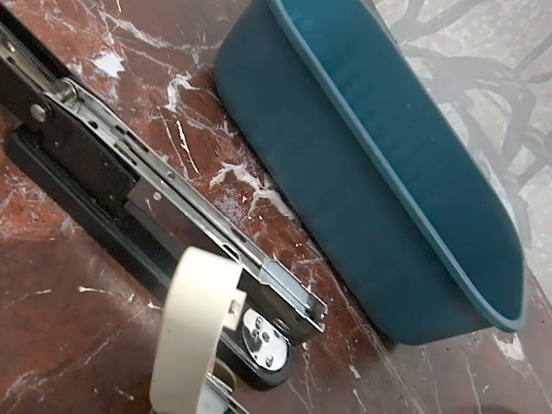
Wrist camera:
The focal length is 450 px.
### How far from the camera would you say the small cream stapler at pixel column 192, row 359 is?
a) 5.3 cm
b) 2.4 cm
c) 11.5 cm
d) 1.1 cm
c

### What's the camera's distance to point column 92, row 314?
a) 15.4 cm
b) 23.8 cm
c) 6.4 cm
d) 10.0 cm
a

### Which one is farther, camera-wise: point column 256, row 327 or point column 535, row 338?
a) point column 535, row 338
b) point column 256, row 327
a

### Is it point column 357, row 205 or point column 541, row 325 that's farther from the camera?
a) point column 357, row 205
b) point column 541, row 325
b

